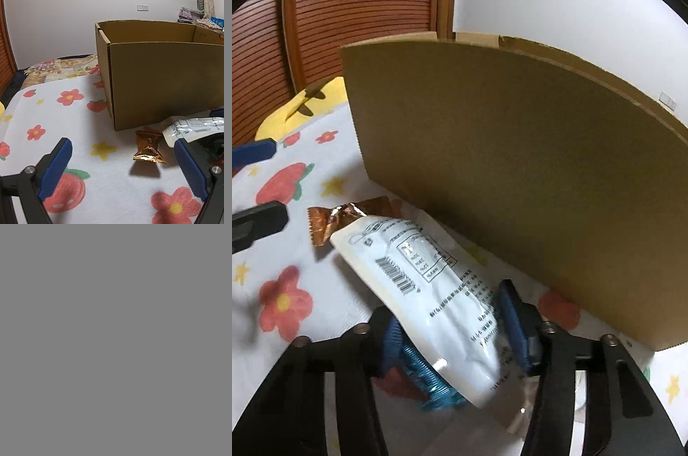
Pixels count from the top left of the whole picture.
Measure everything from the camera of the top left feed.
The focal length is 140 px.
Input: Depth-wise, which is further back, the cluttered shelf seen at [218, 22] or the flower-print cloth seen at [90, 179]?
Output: The cluttered shelf.
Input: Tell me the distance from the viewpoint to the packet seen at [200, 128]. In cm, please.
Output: 16.1 cm.
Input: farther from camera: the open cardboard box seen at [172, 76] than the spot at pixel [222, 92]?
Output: No.
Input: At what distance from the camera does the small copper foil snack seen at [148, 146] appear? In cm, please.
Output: 15.6 cm.
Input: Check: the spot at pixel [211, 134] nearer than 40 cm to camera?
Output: Yes.
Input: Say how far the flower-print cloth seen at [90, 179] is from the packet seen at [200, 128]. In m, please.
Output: 0.150 m.
